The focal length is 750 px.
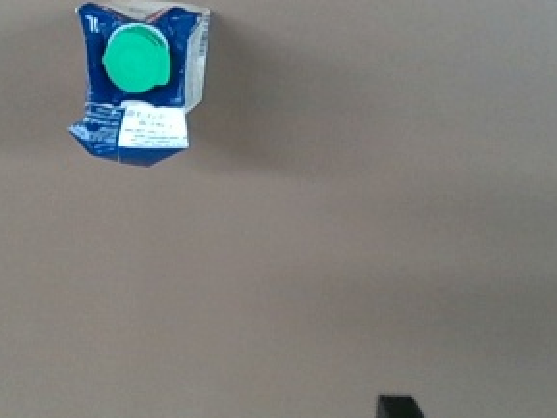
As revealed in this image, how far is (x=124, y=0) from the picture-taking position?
0.54m

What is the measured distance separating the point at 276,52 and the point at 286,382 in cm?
26.9

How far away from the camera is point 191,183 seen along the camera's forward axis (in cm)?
57.8

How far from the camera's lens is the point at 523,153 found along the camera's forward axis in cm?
58.9

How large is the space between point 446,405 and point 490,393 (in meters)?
0.04

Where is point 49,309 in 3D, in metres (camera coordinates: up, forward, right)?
(-0.081, 0.600, -0.186)

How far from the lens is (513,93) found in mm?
576

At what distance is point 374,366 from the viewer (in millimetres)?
629

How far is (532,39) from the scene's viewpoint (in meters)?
0.57

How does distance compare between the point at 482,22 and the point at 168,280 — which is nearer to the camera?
the point at 482,22

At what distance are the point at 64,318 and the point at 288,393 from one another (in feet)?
0.63

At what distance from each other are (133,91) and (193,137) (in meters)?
0.20

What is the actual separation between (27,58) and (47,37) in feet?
0.07

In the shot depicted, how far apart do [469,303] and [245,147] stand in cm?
22.0

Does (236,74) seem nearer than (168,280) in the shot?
Yes

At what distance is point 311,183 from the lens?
0.58 metres

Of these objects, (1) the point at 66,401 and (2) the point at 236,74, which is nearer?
(2) the point at 236,74

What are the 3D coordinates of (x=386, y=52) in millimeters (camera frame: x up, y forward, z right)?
(118, 561, 80)

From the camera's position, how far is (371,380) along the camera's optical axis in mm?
633

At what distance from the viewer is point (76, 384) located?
619 millimetres

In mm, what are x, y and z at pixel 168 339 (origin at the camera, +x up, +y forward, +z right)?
(-106, 613, -90)
